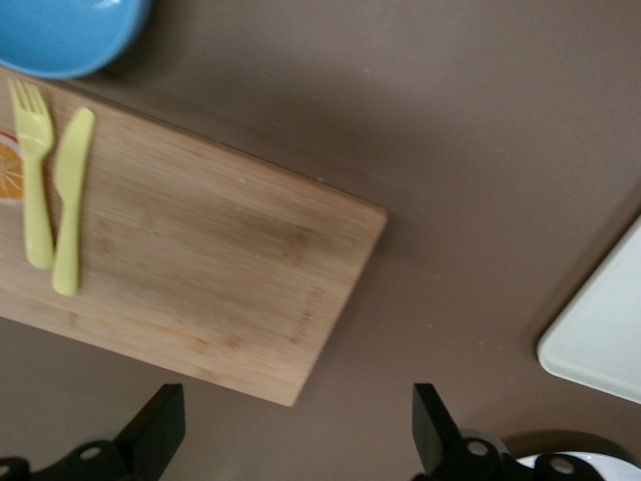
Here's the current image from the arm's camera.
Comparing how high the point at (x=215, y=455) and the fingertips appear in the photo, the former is lower.
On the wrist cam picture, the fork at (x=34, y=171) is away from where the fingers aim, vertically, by 10.6 centimeters up.
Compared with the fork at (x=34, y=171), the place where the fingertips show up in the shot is lower.
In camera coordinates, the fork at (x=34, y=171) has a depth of 29.7 centimeters.
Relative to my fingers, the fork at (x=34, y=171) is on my left.
